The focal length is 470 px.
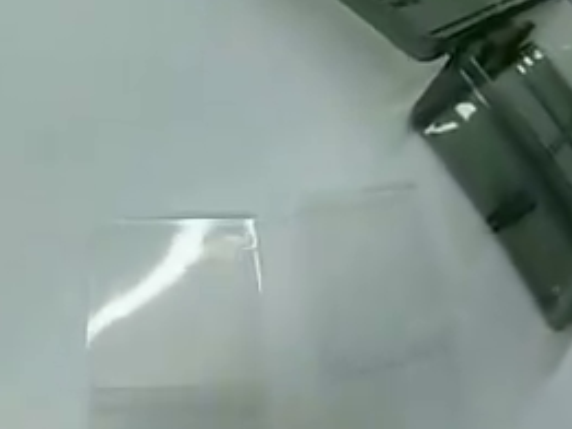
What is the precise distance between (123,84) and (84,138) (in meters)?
0.028

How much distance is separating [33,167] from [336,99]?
4.65 inches

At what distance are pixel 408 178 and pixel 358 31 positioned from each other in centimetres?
7.7

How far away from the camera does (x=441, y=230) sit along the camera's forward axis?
174 mm

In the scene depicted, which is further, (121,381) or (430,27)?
(430,27)

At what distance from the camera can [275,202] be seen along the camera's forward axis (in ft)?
0.518

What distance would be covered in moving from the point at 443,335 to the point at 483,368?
23mm

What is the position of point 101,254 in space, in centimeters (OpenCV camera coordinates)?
(-5.7, 1.2, 13.4)

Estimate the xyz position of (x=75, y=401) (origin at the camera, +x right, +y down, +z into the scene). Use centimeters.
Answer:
(-5.9, 5.4, 11.5)

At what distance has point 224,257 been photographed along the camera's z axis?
0.145 meters

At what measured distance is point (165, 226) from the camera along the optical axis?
14.4cm

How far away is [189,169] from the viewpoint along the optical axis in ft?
0.505

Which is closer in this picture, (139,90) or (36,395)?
(36,395)

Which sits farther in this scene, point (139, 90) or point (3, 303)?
point (139, 90)

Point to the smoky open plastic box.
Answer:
(555, 154)

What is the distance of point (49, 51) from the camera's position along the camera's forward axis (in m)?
0.159

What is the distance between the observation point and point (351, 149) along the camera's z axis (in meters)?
0.176

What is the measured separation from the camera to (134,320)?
0.129 metres
